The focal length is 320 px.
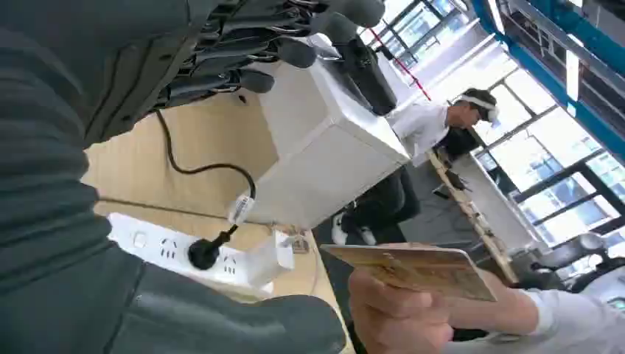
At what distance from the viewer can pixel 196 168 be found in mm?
502
